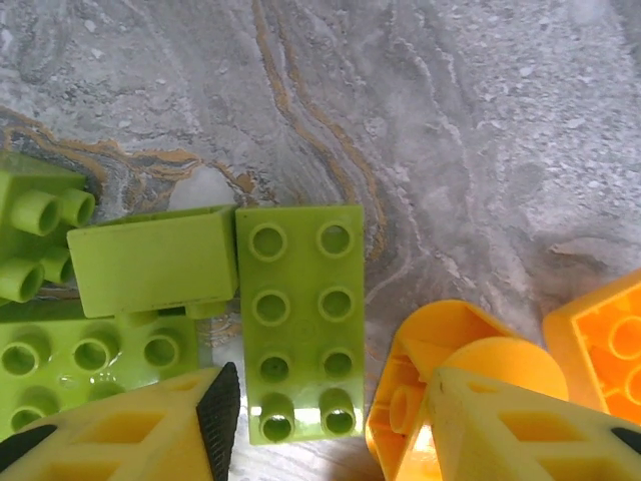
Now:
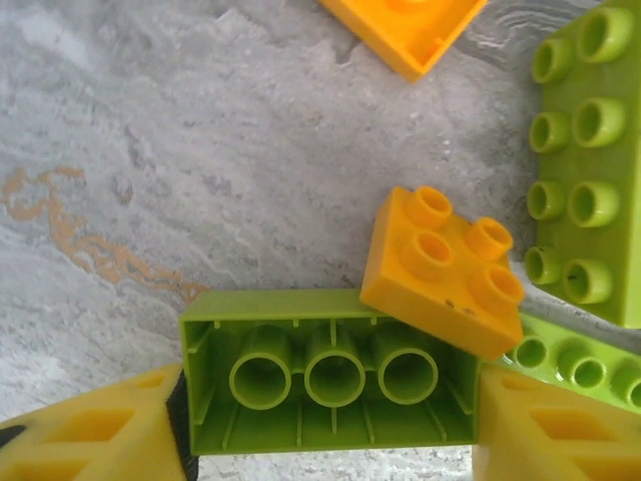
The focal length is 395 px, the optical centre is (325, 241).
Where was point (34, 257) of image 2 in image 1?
out of view
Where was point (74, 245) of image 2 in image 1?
out of view
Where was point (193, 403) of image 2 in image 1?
on the gripper
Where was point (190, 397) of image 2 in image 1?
on the gripper
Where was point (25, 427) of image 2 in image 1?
on the gripper
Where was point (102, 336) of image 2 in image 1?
out of view
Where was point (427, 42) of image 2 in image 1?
out of view
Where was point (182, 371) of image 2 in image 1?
on the gripper
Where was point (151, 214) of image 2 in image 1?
out of view
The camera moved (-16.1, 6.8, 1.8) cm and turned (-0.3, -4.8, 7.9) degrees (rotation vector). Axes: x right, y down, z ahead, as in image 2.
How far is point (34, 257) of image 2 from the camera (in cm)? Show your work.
Same point in image 1: out of view, so can't triangulate
Depth ≈ 9.9 cm
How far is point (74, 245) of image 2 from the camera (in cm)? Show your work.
Same point in image 1: out of view, so can't triangulate
Depth ≈ 9.9 cm
